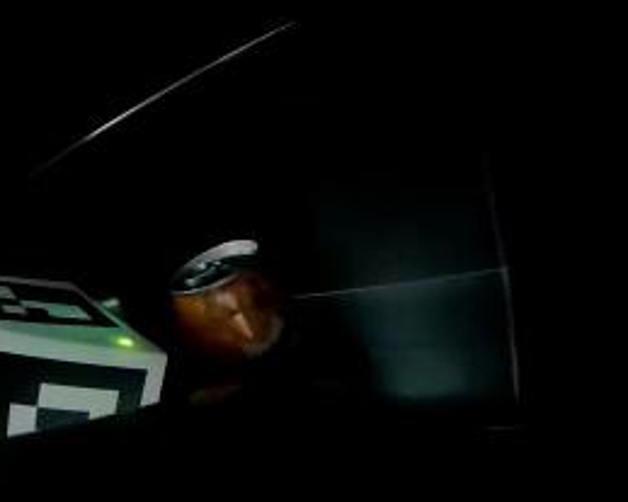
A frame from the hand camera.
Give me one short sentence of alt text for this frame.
A rounded orange-brown object with a white and black top sits beside a black-and-white marker block in a very dark scene.
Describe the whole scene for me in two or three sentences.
The view is mostly black, with a rounded orange-brown object topped in white and black near the middle. A white block with black square-patterned markers and a small bright green spot sits at the left edge. To the right there's a faint bluish-grey surface with thin pale lines, and another thin bright line runs diagonally at the upper left.
Say whether the spot at x=459, y=284 is located less than 20 centimetres from the camera that shot this. (Y/N)
N.
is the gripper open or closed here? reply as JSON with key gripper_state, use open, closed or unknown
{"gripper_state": "unknown"}
From this vantage point, how far off is the spot at x=447, y=275?
The picture puts the spot at x=447, y=275 at a depth of 32.5 centimetres.
Would you say the spot at x=406, y=326 is behind the can located at x=226, y=301, depth-wise, from the camera's view? (Y/N)
Y.
Say how much deeper the spot at x=335, y=297 sits than the spot at x=195, y=289.
The depth gap between the spot at x=195, y=289 and the farther spot at x=335, y=297 is 18.7 centimetres.
